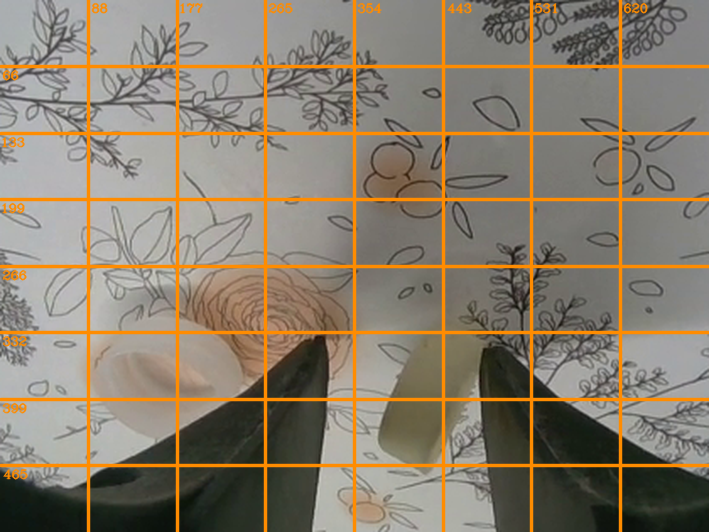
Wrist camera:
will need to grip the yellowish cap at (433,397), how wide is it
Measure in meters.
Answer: 0.016 meters
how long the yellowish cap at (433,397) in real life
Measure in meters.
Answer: 0.033 meters
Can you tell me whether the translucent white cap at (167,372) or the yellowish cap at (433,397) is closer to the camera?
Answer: the yellowish cap
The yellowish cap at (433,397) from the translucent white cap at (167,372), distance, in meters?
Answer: 0.070 meters
